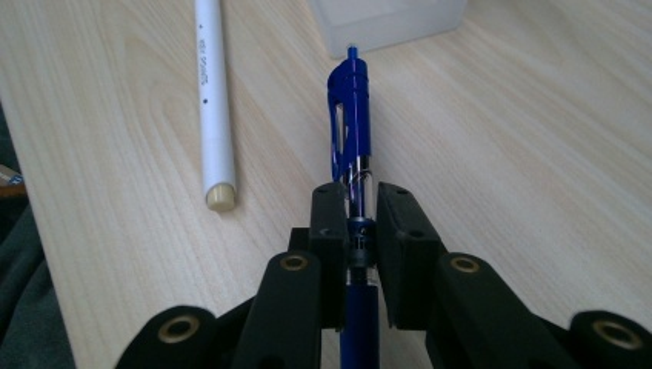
Query: Is the small eraser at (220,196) over 3 centimeters wide?
Result: Nope.
Query: Along the camera's axes, how far is it from the small eraser at (220,196) to the blue pen at (346,80) in each of left/right, up/down and forward/back? [centimetres] Use signs: + is left and down and forward.
Result: [-4.8, -3.7, -2.4]
